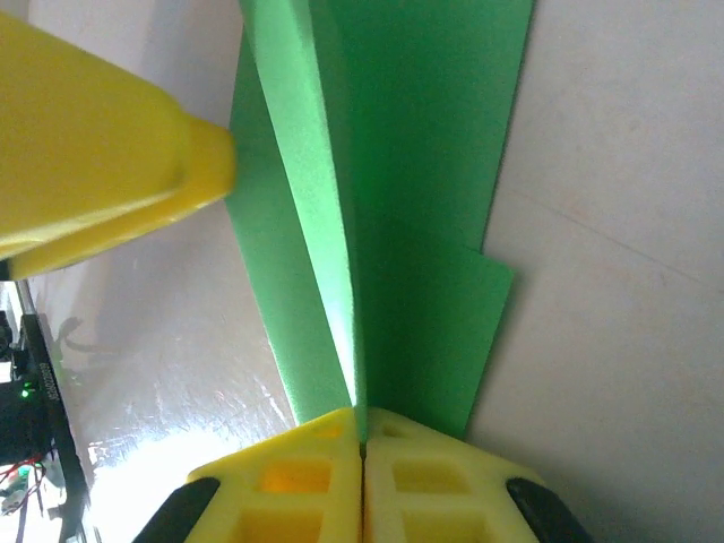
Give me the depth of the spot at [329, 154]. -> 10.3 cm.
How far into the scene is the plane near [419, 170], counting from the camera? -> 8.8 cm.
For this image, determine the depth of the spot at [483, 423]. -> 8.1 cm.
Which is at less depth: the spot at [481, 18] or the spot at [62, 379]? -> The spot at [481, 18].
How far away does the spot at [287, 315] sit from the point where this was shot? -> 12.2 cm.
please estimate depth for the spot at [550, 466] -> 7.2 cm.
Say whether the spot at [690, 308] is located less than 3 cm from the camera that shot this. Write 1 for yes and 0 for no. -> 0
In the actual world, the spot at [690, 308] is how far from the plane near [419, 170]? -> 5.1 cm.
